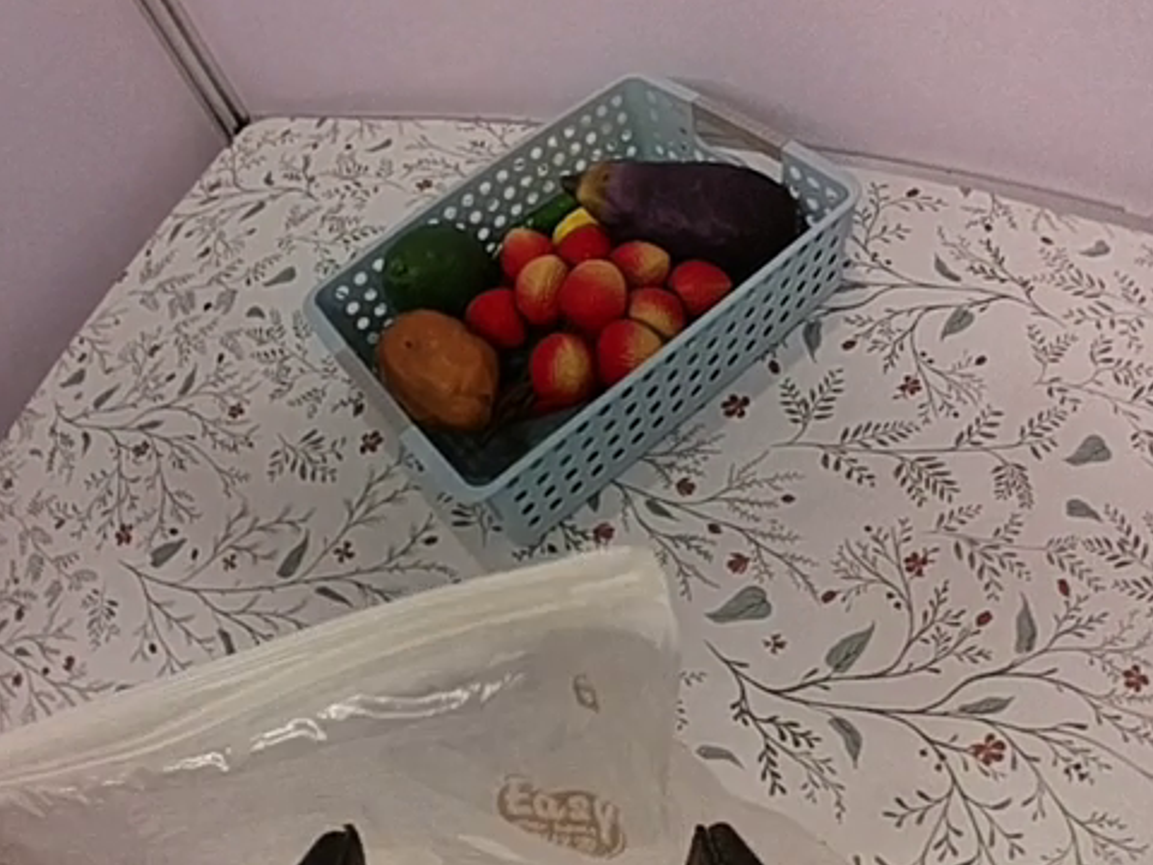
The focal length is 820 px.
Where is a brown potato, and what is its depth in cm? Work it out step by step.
Location: (438, 366)
Endpoints: (377, 358), (495, 382)
Size in the image = √((495 - 377)² + (382 - 358)²) = 120 px
Actual size ≈ 7.1 cm
Distance from the camera = focal length · actual size / size in the image = 820 · 7.1 / 120 = 48.5 cm
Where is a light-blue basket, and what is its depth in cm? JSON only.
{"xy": [644, 118], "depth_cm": 55.4}
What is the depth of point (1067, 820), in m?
0.301
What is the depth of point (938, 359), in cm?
45.1
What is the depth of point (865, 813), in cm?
33.7
